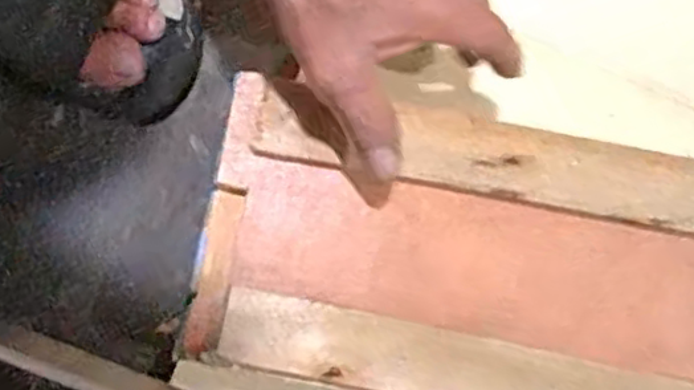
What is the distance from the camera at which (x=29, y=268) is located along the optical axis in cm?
44.4

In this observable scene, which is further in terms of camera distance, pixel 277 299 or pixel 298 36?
pixel 277 299

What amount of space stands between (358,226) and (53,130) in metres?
0.188

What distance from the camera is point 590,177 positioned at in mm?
435

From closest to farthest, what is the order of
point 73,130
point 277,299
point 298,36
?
1. point 298,36
2. point 277,299
3. point 73,130

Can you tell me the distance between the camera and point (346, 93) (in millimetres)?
366

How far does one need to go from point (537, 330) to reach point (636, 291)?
0.180 ft

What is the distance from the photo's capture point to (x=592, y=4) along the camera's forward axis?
512 mm

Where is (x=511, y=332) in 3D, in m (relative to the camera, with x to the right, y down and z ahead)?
(0.077, 0.066, 0.419)

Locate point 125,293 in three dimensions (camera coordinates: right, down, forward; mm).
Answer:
(-126, 56, 452)

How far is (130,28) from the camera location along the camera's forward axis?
449mm

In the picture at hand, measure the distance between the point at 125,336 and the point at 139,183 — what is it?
88 millimetres

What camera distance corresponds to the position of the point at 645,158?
44.2 centimetres

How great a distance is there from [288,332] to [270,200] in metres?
0.065

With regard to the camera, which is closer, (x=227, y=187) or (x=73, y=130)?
(x=227, y=187)

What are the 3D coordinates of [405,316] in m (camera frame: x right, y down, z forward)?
(0.026, 0.059, 0.412)

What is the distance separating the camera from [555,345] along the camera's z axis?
16.59 inches

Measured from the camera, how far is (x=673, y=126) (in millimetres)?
512

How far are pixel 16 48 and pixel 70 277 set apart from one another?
136mm

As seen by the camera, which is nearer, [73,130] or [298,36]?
[298,36]

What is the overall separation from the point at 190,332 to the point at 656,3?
0.338 m

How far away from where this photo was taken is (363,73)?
1.213ft

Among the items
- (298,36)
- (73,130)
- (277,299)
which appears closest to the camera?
(298,36)
